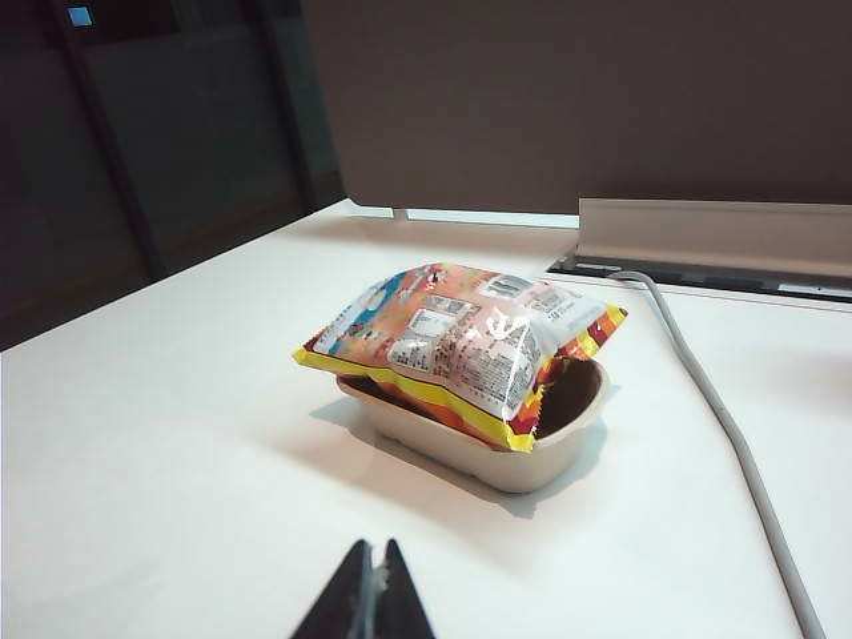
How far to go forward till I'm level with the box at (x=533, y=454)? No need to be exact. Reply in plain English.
Approximately 18 cm.
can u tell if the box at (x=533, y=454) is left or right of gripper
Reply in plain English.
My answer: right.
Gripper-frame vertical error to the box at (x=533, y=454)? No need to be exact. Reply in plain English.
Shift 16 cm down.
